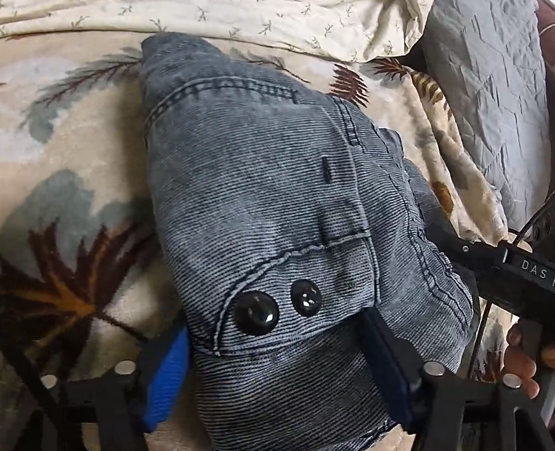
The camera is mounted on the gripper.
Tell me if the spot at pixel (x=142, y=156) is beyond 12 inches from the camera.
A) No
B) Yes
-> A) No
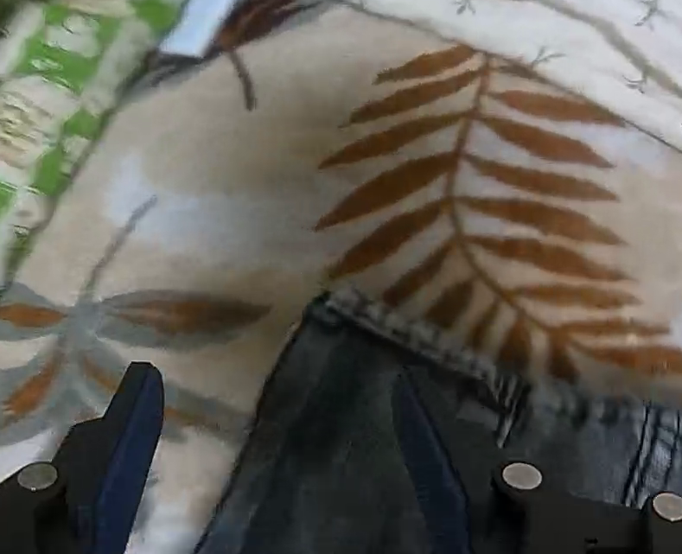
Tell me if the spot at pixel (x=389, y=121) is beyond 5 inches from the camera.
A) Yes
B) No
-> A) Yes
